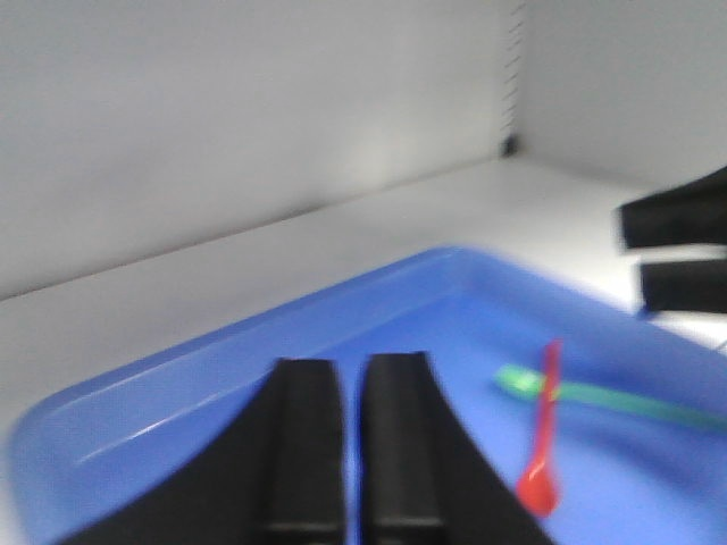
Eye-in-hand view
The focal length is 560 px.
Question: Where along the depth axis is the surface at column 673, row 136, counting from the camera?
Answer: 57.2 cm from the camera.

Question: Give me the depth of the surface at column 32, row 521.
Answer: Approximately 21.5 cm.

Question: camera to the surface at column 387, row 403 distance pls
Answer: Roughly 10.0 cm.

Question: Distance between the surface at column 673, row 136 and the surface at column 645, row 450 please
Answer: Estimated: 40.7 cm.

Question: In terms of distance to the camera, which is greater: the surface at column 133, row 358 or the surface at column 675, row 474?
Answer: The surface at column 133, row 358 lies farther out.

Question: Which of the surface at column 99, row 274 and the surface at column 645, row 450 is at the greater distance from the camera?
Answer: My answer is the surface at column 99, row 274.

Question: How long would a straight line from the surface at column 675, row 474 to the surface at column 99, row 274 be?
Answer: Close to 41.1 cm.

